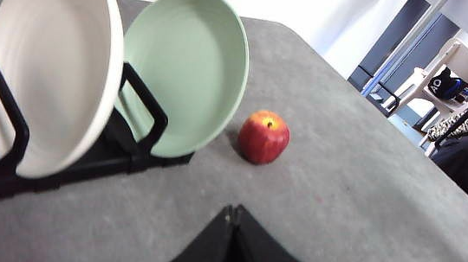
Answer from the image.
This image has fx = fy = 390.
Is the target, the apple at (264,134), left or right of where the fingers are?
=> Right
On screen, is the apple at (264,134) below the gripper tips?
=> No
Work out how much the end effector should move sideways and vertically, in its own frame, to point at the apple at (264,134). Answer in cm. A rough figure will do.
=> Right by 4 cm, then down by 12 cm
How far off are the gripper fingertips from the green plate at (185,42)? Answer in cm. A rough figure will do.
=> Around 40 cm
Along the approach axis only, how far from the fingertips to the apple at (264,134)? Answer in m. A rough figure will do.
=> Around 0.42 m
